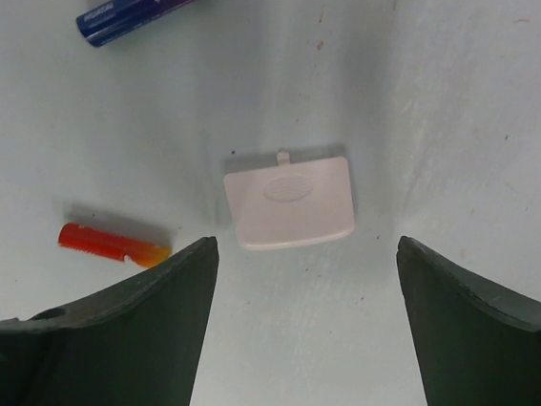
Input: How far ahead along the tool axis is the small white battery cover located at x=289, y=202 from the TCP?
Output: around 0.6 inches
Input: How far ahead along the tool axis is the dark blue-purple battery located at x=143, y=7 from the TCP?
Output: around 1.5 inches
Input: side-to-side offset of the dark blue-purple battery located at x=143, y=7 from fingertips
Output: 2.0 inches to the left
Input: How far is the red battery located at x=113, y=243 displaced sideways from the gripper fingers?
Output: 3.1 inches to the left
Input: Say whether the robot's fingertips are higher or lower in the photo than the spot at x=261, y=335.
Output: higher
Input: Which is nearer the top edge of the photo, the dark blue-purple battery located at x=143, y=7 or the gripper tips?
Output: the dark blue-purple battery located at x=143, y=7
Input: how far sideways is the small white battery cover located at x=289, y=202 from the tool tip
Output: 0.3 inches to the left
